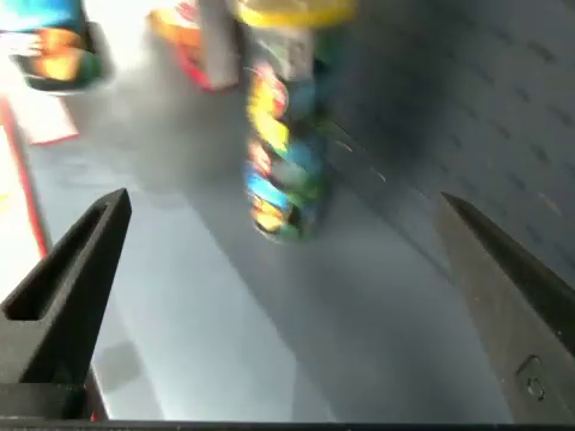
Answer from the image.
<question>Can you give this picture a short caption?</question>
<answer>A blurred wrist-camera view of a colourful cylinder on a grey surface between two gripper fingers.</answer>
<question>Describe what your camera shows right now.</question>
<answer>Two dark gripper fingers frame a blurry view of a smooth grey surface. A colourful cylindrical container with a yellow top is near the upper middle, with other brightly coloured items toward the upper left. A dark, patterned panel fills the upper right.</answer>
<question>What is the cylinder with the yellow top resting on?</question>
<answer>It is on a smooth grey surface, next to a dark patterned panel.</answer>
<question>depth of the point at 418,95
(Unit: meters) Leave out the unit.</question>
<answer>0.290</answer>
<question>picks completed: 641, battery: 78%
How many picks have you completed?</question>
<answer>641 picks</answer>
